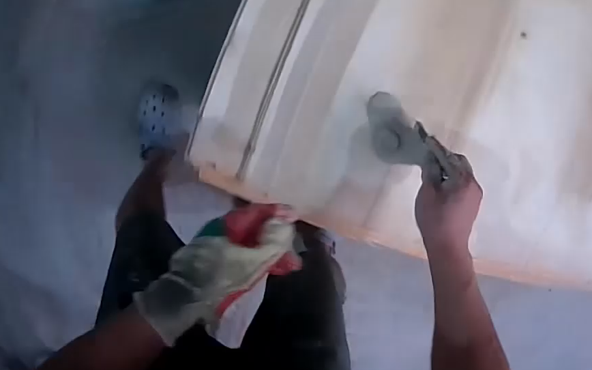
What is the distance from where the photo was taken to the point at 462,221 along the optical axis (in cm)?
46.5

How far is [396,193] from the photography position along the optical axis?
621mm

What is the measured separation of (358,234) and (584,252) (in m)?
0.463

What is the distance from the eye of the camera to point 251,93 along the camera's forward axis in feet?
1.937

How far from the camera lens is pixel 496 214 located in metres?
0.649

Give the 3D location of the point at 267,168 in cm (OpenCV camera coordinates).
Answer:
(-4.3, -2.4, 61.6)

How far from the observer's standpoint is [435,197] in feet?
1.555

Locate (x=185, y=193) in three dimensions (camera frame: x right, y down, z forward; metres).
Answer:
(-0.332, 0.033, 1.223)

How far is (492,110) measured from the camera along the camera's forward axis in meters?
0.586

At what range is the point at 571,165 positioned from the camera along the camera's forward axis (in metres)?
0.617

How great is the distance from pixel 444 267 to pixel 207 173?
0.369 meters

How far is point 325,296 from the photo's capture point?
723mm

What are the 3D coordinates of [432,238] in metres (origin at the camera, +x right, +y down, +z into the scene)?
(0.159, 0.067, 0.479)

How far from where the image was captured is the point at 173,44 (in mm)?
1110

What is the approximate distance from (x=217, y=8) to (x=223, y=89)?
68.6 cm
